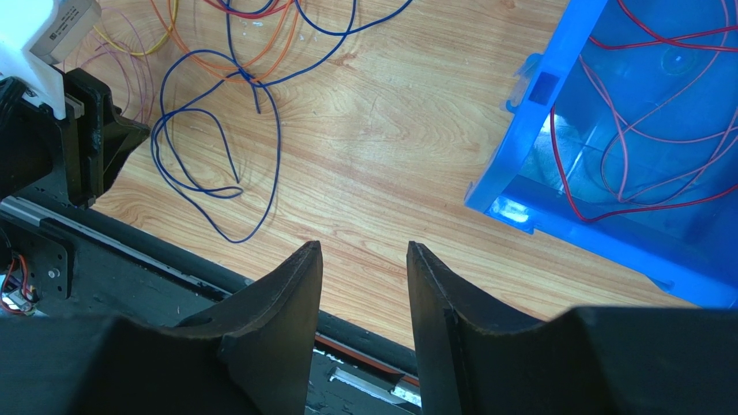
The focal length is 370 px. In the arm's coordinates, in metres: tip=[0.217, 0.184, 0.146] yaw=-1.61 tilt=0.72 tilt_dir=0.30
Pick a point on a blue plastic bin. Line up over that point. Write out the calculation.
Blue plastic bin: at (675, 244)
Going straight down, the gripper lands at: (415, 192)
Offset right in the image ≈ 0.158 m
Offset up in the image ≈ -0.022 m
Image right, in the arm's axes = (cos(yaw), sin(yaw)) = (cos(-1.61), sin(-1.61)) = (-0.039, -0.999)
Image up, in the arm's axes = (-sin(yaw), cos(yaw)) = (0.999, -0.039)
Move = offset right × image right + offset up × image up = 0.158 × (-0.039, -0.999) + (-0.022) × (0.999, -0.039) = (-0.028, -0.157) m
Goal = tip + move = (0.217, 0.184) + (-0.028, -0.157) = (0.189, 0.027) m
Distance to move = √((-0.028)² + (-0.157)²) = 0.159 m
Lined up before moving (within 0.02 m)? 0.159 ≥ 0.02, so no
